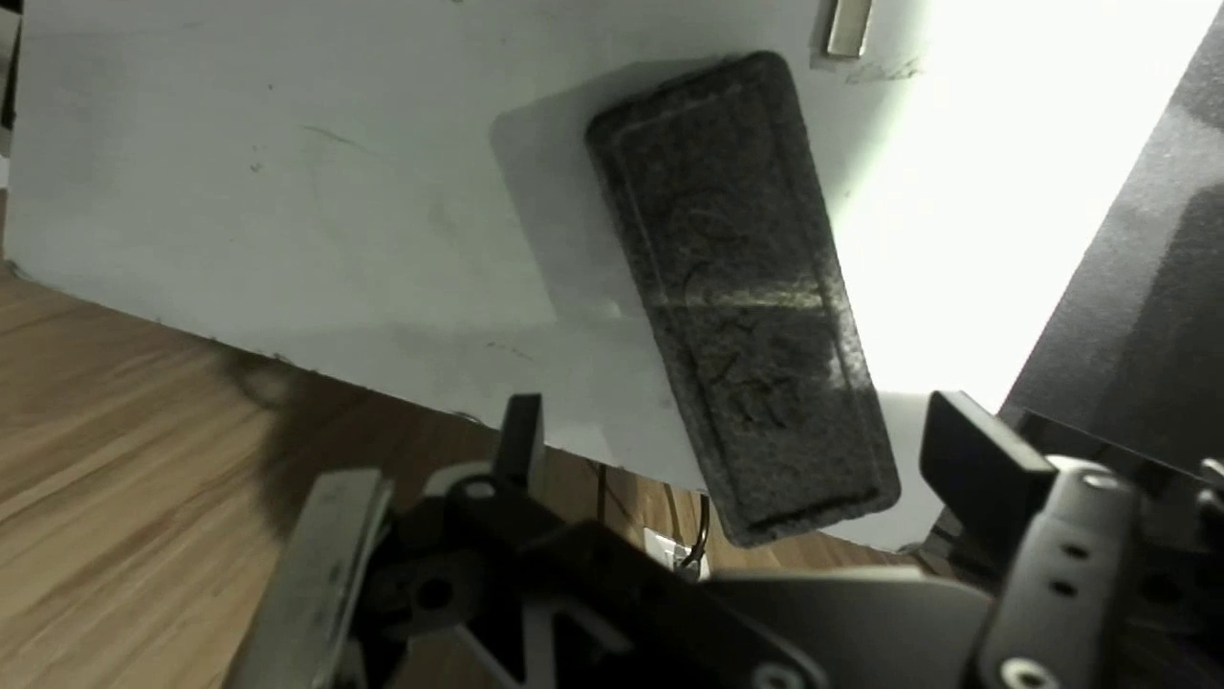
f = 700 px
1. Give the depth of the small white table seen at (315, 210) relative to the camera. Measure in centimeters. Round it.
21 cm
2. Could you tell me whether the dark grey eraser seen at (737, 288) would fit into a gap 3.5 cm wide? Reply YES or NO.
NO
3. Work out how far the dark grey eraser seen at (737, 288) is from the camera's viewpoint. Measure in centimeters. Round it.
20 cm
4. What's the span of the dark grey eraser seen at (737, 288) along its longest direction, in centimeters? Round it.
14 cm
